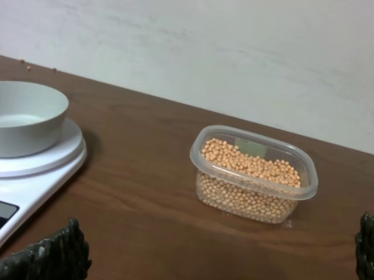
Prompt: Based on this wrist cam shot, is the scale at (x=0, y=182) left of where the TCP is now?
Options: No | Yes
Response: Yes

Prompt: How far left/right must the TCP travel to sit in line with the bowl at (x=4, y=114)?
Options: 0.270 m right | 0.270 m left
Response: 0.270 m left

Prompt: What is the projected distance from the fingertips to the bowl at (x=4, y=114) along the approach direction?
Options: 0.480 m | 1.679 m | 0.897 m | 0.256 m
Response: 0.256 m

